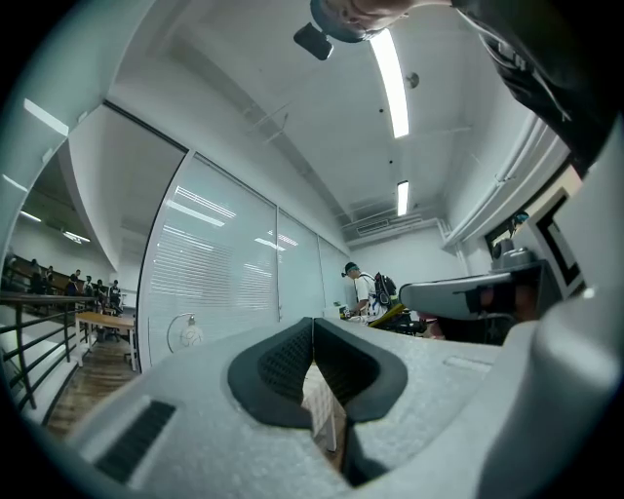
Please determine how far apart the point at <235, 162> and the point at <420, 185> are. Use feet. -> ~11.6 feet
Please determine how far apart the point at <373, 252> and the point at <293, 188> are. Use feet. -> ~9.4 feet
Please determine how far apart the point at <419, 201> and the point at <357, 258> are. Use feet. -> ~7.5 feet
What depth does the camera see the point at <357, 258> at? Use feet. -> ~13.5 feet
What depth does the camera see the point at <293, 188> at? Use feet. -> ~7.1 feet
